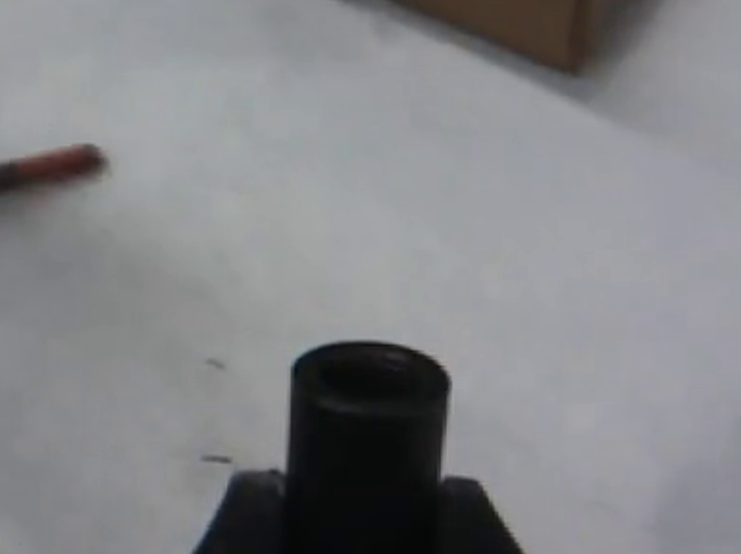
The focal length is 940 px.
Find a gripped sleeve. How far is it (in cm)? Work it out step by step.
Position in the image: (366, 476)
Endpoints: (284, 500), (436, 510)
Size in pixels = √((436 − 284)² + (510 − 500)²) = 152 px
Real size ≈ 1.8 cm
Depth = focal length × real size / size in pixels = 940 × 1.8 / 152 = 11.1 cm
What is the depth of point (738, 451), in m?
0.271
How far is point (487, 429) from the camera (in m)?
0.281
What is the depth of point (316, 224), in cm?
31.3
